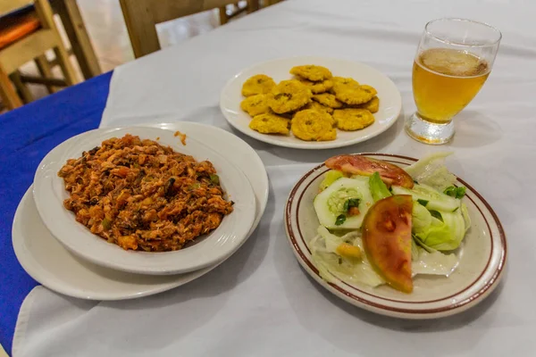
Q: I need to know if the red tomato wedge at x=390, y=240 is closer than 9.4 inches to the camera. Format: JSON
A: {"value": false}
Q: What's the distance to the orange-red food at x=144, y=195 from the camera position (inches)? Format: JSON
A: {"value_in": 19.5}
Q: Guess how far the clear drinking glass at x=448, y=74 is from the lens. Report lengths in inches. Format: JSON
A: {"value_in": 23.1}
Q: Is the pile of tostones less than 10 inches away from where the picture was taken? Format: JSON
A: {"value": false}
